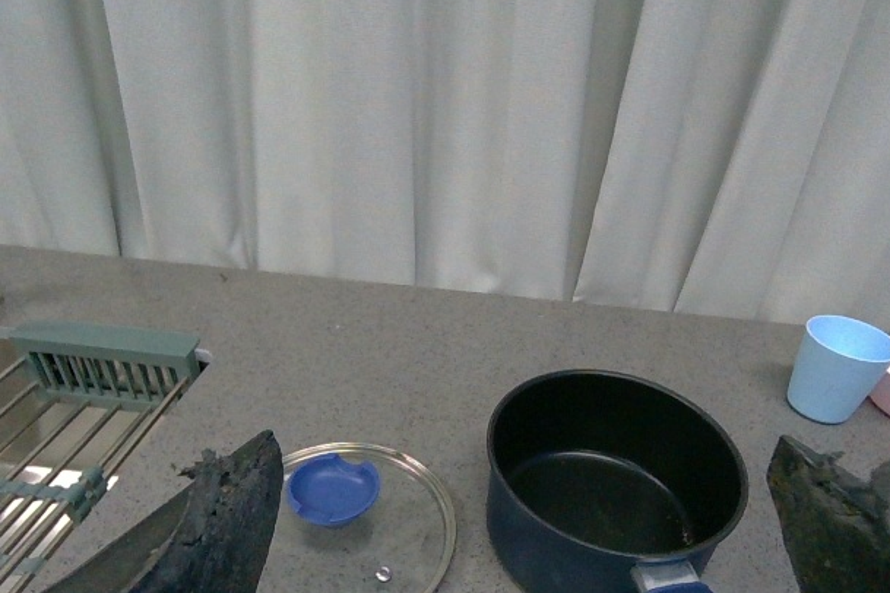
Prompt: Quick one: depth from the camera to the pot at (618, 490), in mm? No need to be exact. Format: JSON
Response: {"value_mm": 456}

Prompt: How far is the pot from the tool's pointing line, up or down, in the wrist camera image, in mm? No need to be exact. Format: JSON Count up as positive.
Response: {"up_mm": -258}

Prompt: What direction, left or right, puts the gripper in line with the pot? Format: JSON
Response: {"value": "right"}

